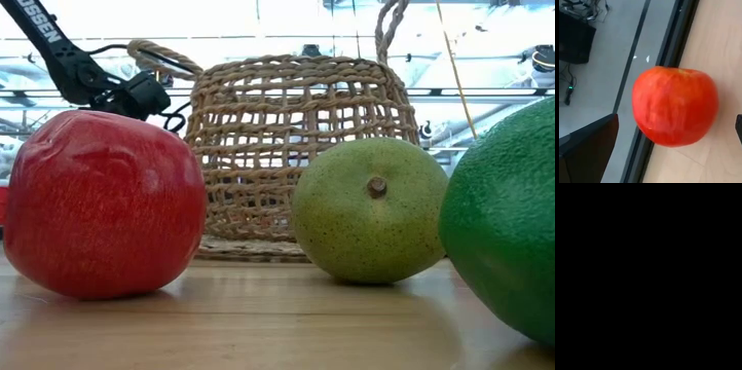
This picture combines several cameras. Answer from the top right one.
Query: Give your best guess for how wide the red-orange round fruit at pixel 674,106 is. (in cm) Answer in JSON.
Result: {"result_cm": 6.8}
